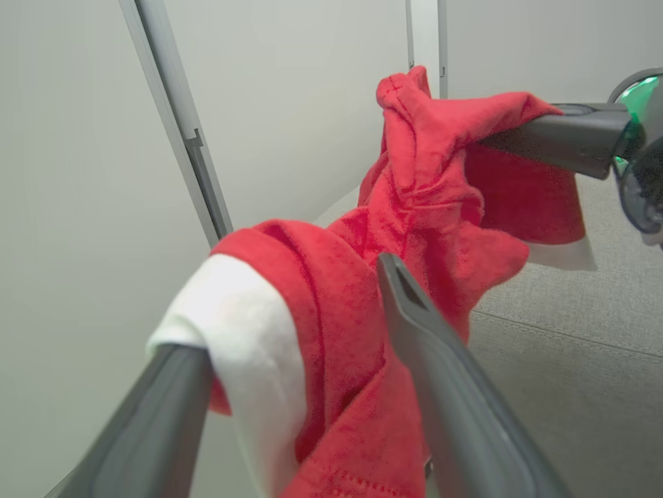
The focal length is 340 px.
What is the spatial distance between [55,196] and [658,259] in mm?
735

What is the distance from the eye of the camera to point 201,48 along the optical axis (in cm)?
61.8

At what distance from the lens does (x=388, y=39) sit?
1.223m

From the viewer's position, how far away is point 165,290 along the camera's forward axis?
0.644 meters

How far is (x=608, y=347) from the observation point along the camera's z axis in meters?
0.283

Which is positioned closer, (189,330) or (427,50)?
(189,330)

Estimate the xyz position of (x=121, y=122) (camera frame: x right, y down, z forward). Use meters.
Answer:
(-0.340, -0.206, 0.526)

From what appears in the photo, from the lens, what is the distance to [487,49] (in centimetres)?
117.4

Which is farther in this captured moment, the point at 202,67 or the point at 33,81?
the point at 202,67

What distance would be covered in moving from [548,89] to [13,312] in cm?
150.4

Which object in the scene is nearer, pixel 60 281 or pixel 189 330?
pixel 189 330

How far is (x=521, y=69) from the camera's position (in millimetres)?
1148

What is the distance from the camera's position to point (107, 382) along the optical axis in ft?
1.878

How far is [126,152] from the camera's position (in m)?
0.540

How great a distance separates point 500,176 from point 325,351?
0.445 ft

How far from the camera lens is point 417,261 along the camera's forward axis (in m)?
0.121

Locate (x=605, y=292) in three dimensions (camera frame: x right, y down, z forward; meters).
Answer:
(0.249, 0.040, 0.307)

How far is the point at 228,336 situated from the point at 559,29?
4.605 feet

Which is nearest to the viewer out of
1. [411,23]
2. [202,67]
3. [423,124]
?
[423,124]

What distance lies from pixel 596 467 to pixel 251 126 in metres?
0.782

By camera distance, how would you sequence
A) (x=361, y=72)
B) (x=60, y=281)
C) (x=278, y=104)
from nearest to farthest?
(x=60, y=281)
(x=278, y=104)
(x=361, y=72)

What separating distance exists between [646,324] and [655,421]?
0.251 feet

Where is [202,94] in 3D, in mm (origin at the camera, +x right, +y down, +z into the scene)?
(-251, -303, 641)
